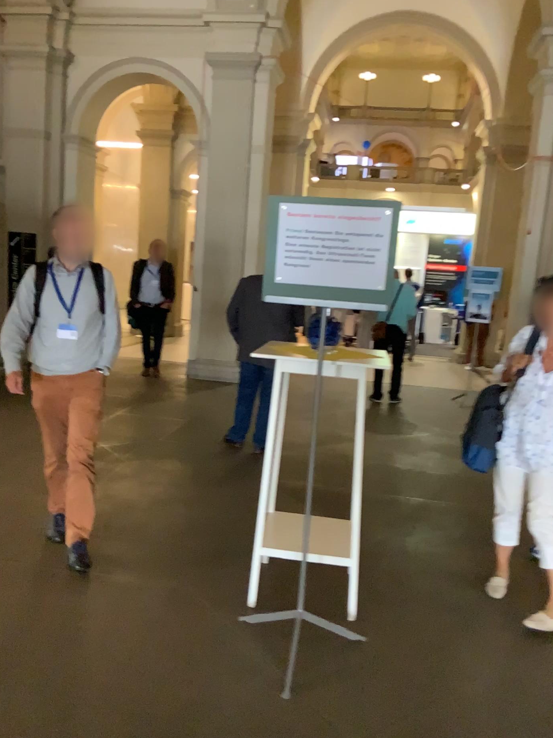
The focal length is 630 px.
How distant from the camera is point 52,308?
3.24 m

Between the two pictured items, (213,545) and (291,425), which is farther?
(213,545)

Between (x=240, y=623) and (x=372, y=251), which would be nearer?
(x=372, y=251)

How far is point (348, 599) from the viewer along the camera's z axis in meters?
2.80

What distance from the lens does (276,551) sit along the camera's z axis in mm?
2836

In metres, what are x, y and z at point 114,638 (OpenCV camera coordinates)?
(-0.66, 1.10, 2.59)

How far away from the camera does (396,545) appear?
370cm

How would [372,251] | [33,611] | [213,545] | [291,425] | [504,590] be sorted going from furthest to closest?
[213,545], [504,590], [33,611], [291,425], [372,251]

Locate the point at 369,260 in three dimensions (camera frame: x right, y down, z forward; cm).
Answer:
(35, -40, 237)

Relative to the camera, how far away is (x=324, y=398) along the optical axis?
2504 millimetres

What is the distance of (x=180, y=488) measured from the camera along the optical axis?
438cm

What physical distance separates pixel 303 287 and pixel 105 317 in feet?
4.65

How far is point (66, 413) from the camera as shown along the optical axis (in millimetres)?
3250

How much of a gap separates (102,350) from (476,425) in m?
1.96

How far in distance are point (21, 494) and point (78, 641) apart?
171cm

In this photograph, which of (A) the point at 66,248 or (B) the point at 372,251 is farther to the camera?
(A) the point at 66,248

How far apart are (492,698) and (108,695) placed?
1414mm

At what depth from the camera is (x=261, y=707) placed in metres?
2.24

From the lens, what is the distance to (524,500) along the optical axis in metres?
3.19

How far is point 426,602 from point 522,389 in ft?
3.70

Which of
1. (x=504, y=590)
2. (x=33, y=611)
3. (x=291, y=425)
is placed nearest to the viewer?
(x=291, y=425)

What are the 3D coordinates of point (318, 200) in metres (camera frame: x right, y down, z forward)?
(0.16, -0.63, 2.36)

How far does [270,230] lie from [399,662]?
70.7 inches
